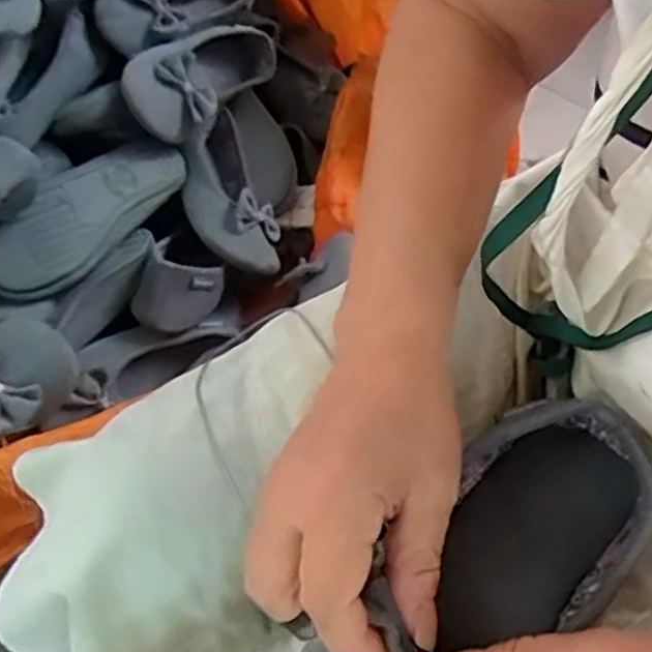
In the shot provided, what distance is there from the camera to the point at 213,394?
1.295ft

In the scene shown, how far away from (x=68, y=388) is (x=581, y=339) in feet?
1.77

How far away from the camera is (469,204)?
35.1 cm

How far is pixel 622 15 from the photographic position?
239 millimetres

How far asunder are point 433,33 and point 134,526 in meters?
0.28

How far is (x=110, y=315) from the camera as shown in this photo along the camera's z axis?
82.4 centimetres

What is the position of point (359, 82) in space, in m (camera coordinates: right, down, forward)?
(0.047, -0.327, 0.988)

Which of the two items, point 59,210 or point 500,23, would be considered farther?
point 59,210

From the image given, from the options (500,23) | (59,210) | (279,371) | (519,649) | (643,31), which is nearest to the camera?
(643,31)

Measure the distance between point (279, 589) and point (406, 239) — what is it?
161 millimetres

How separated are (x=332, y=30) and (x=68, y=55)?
17.03 inches

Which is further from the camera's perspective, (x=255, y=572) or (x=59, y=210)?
(x=59, y=210)

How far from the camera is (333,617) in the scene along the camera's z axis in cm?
25.8

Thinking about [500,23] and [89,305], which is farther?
[89,305]

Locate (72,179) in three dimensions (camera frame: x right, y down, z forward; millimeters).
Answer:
(-259, -152, 787)

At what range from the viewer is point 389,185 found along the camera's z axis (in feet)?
1.16

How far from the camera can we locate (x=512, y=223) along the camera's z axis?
0.28 m

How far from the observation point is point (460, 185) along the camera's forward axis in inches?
13.79

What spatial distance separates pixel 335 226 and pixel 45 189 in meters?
0.31

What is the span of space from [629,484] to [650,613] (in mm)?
60

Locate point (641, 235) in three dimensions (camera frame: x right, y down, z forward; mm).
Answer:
(117, -34, 265)

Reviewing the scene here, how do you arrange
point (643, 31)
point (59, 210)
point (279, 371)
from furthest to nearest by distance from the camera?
point (59, 210) > point (279, 371) > point (643, 31)

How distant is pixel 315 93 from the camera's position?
1012 mm
